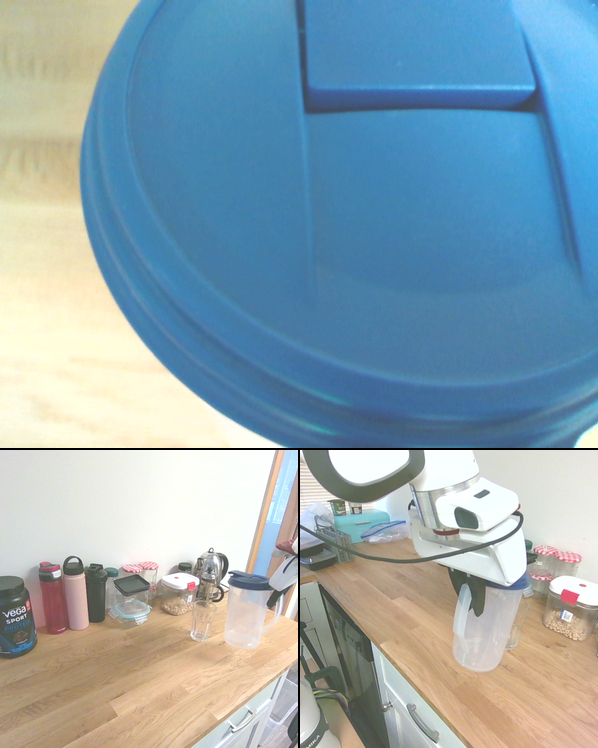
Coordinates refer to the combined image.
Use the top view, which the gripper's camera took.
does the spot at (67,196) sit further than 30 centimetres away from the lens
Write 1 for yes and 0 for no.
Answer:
1
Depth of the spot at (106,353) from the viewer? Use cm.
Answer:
36.4 centimetres.
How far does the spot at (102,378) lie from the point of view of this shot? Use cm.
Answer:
35.8 centimetres.
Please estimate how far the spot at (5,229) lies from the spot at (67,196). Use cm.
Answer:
4.5 centimetres.
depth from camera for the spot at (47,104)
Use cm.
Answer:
42.6 centimetres.
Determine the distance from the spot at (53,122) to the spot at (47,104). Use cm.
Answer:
1.5 centimetres.
